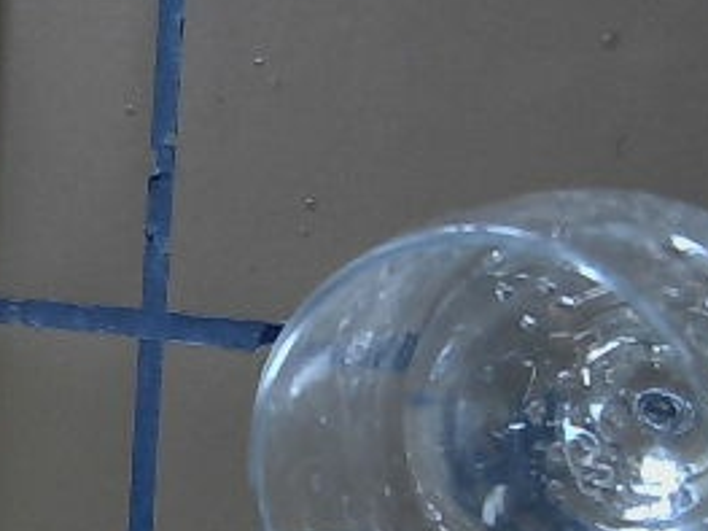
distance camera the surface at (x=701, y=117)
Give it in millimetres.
About 342 millimetres

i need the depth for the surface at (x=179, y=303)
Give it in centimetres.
About 41.1 centimetres

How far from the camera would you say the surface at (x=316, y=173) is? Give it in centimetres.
About 39.0 centimetres

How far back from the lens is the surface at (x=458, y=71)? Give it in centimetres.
About 37.1 centimetres

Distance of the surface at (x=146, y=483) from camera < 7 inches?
No

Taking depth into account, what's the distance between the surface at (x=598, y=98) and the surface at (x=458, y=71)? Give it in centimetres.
About 4.1 centimetres

